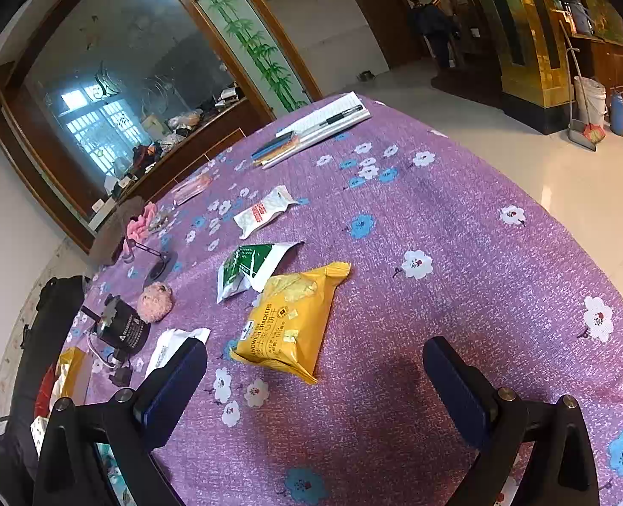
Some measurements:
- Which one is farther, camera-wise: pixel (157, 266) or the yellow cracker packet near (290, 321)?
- Pixel (157, 266).
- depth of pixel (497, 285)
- 11.5 cm.
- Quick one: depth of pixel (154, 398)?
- 6.0 cm.
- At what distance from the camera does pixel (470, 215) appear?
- 15.2 cm.
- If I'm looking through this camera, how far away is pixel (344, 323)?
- 15.3 cm.
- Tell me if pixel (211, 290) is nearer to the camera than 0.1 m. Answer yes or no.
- No.
